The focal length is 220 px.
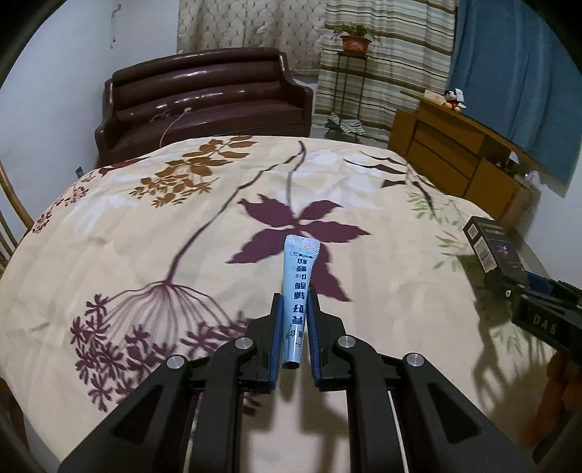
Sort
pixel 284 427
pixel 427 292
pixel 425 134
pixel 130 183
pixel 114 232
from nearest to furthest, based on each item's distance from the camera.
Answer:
pixel 284 427 → pixel 427 292 → pixel 114 232 → pixel 130 183 → pixel 425 134

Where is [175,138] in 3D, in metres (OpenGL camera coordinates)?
(-0.866, 0.774, -1.324)

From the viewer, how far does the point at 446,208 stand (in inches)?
10.23

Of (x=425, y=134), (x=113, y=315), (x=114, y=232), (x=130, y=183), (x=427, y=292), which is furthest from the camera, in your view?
(x=425, y=134)

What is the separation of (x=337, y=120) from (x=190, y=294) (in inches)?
89.04

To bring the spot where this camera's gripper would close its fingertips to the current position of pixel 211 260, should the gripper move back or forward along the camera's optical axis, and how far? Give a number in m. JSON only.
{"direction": "forward", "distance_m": 0.042}

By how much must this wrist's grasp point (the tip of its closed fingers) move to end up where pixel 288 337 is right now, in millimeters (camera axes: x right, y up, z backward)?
(-2, -10, 30)

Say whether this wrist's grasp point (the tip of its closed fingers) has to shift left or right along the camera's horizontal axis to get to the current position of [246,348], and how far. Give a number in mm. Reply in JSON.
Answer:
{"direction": "left", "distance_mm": 17}

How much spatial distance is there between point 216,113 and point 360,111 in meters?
1.431

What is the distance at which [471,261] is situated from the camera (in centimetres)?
19.4

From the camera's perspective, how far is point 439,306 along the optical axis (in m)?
0.154

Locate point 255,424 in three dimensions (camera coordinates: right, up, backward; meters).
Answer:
(-0.021, -0.100, -0.093)

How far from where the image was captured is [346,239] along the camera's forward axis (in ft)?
0.654

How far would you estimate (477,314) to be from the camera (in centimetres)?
14.7

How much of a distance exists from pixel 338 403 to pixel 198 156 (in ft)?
1.288

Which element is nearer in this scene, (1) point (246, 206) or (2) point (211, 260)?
(2) point (211, 260)

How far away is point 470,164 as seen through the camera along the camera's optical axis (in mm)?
1063

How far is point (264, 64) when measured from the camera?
1.743 m

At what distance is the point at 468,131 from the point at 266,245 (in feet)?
5.171

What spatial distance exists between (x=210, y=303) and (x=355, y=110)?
2.413m

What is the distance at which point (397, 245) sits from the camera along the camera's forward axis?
201 mm

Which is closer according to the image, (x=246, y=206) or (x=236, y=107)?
(x=246, y=206)

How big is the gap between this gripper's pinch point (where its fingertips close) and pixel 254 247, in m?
0.072

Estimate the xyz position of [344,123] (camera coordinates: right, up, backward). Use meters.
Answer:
(0.498, 1.194, -1.946)

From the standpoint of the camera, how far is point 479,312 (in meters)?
0.149

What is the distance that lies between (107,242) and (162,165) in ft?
0.566

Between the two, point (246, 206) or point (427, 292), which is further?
point (246, 206)
